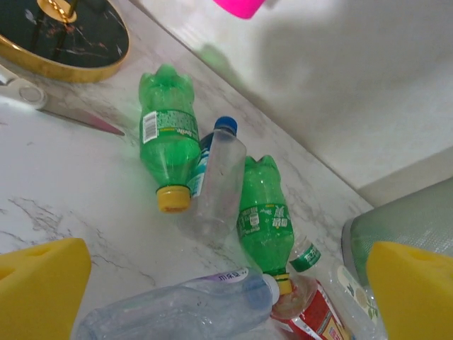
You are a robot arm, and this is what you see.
Looking at this image, which object is closer to the gripper's fingertips: the scissors at x=18, y=90 or the green bottle at x=168, y=130?
=> The green bottle.
Vertically in the frame, which direction is the scissors at x=18, y=90 from the blue-capped bottle at x=217, y=177: down or up?
=> Up.
As the image shows it, is the scissors at x=18, y=90 left or right of the blue-capped bottle at x=217, y=177?
=> Left.
do the fingertips overshoot the blue-capped bottle at x=217, y=177 when the gripper goes 9 centimetres forward? Reply YES or NO.
=> NO.
